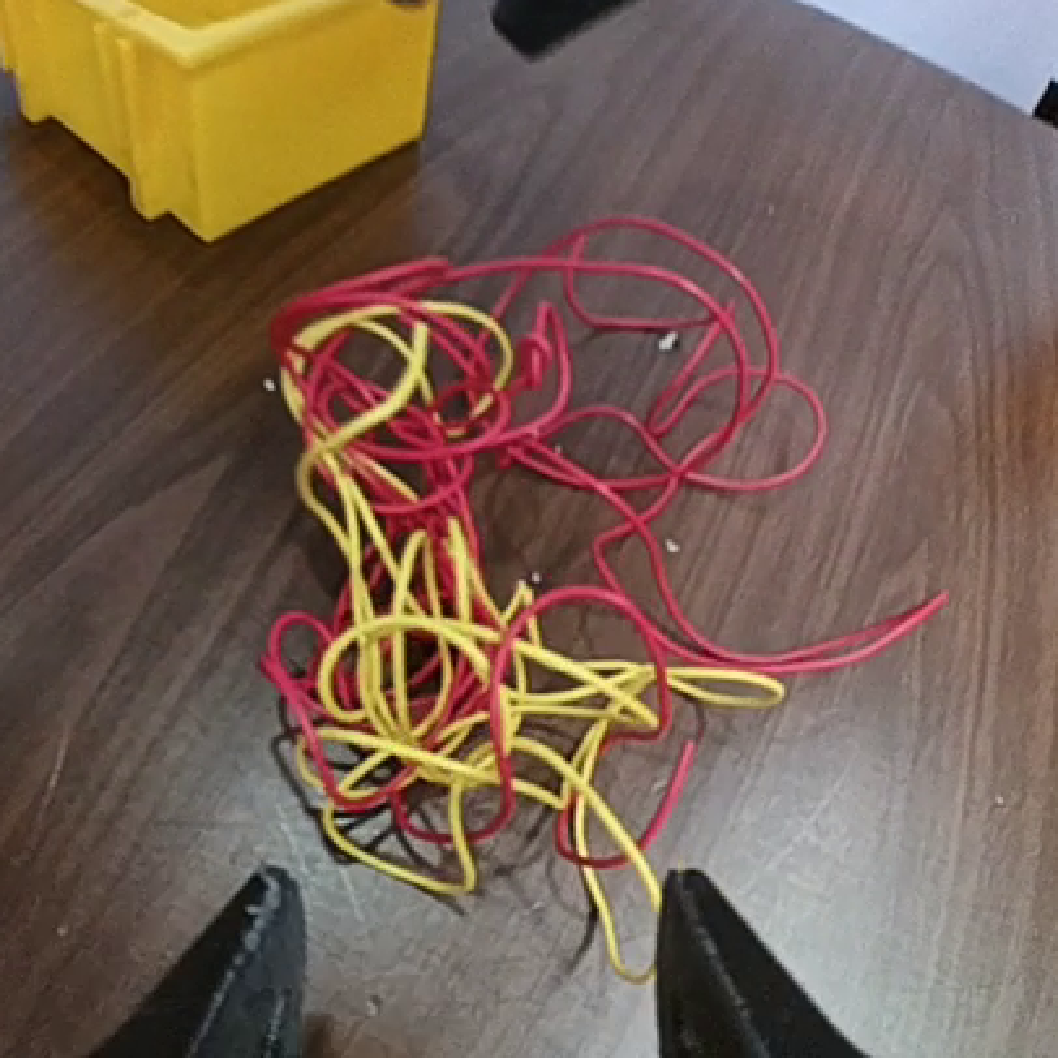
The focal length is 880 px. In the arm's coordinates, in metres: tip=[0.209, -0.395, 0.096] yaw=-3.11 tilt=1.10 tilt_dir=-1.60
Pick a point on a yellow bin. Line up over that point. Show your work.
Yellow bin: at (225, 56)
Where the gripper would land: (429, 973)
Offset right in the picture ≈ -0.070 m
Offset up in the picture ≈ 0.207 m
Picture right, in the arm's axes = (cos(yaw), sin(yaw)) = (cos(-3.11), sin(-3.11)) = (-1.000, -0.032)
Picture up, in the arm's axes = (-sin(yaw), cos(yaw)) = (0.032, -1.000)
Move = offset right · picture right + offset up · picture up = -0.070 · (-1.000, -0.032) + 0.207 · (0.032, -1.000) = (0.077, -0.205) m
Goal = tip + move = (0.209, -0.395) + (0.077, -0.205) = (0.286, -0.600) m
Distance to move = √(0.077² + (-0.205)²) = 0.219 m
Lined up before moving (within 0.02 m)? 0.219 ≥ 0.02, so no
